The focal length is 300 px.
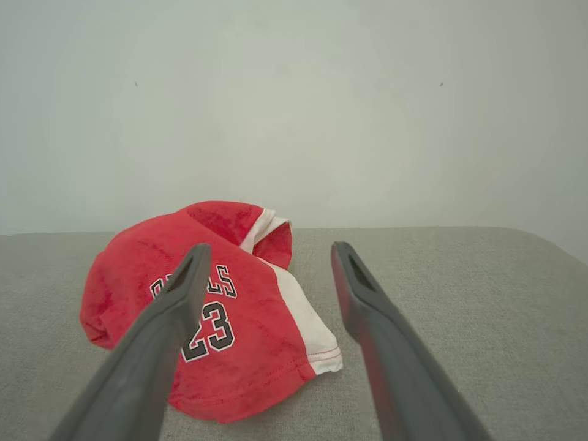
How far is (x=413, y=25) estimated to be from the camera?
0.520 metres

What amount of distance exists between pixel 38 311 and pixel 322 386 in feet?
1.022

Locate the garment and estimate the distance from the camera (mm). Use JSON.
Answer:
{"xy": [252, 342], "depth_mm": 199}

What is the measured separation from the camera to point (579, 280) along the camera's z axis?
0.337 m

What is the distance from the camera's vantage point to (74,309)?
11.89 inches

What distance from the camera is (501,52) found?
520mm

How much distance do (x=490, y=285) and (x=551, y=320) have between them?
0.202 feet

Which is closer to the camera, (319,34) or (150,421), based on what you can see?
(150,421)

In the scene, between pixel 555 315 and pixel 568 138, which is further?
pixel 568 138

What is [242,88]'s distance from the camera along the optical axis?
22.69 inches

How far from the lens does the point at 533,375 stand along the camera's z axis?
0.220 metres

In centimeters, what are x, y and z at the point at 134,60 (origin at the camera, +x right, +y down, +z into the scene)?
(-30.4, -30.4, 57.6)

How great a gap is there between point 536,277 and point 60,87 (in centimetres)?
86.6

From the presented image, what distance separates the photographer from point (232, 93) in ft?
1.906

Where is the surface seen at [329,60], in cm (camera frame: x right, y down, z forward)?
(6.1, -28.0, 54.9)

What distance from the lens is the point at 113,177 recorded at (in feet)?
2.176

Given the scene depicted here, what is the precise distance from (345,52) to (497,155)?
338 millimetres

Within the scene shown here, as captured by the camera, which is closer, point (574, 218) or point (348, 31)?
point (348, 31)
